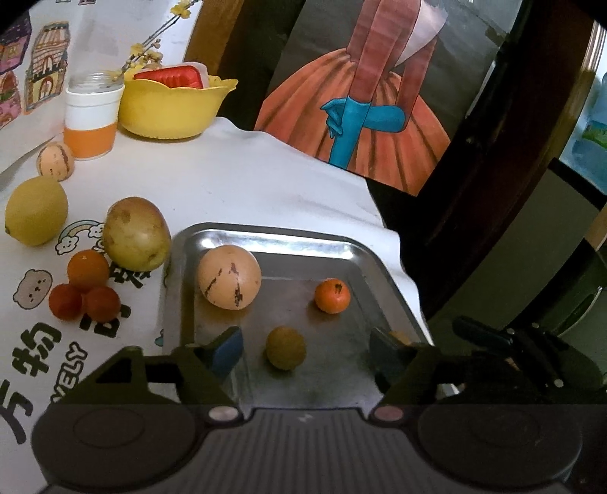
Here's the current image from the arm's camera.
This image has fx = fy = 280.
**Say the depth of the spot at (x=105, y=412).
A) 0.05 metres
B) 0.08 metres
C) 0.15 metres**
A) 0.05 metres

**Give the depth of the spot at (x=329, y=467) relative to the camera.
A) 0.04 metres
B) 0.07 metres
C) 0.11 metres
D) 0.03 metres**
A) 0.04 metres

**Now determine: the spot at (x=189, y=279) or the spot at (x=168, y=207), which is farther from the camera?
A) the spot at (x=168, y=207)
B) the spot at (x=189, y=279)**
A) the spot at (x=168, y=207)

